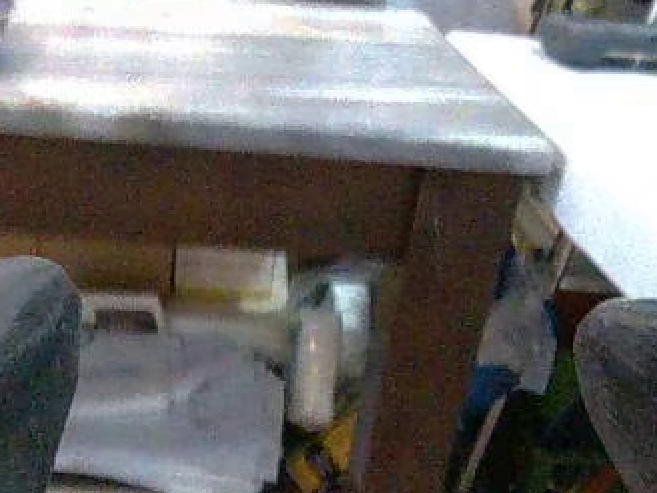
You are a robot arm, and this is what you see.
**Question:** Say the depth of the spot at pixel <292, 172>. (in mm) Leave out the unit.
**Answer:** 475

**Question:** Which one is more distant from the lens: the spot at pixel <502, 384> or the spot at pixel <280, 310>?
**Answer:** spot at pixel <280, 310>

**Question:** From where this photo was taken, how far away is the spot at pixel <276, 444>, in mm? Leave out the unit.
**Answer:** 892

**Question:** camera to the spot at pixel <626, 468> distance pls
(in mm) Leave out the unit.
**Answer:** 98

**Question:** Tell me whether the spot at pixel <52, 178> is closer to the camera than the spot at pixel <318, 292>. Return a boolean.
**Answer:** True

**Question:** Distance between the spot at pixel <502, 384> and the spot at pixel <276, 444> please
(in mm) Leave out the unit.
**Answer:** 253

